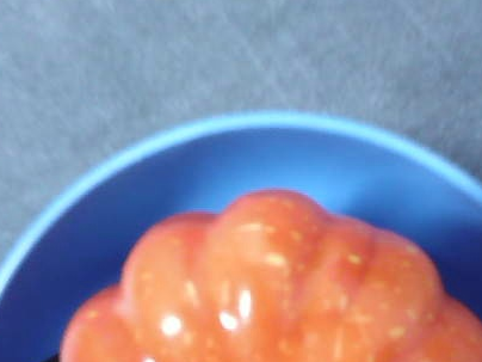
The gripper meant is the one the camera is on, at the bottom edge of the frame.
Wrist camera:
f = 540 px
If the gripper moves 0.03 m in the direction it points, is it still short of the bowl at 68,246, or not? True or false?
False.

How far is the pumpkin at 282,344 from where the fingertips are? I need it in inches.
Approximately 1.9 in.

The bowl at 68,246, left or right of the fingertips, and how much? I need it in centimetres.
5.1 cm left.

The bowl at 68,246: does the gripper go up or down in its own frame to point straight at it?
Up.

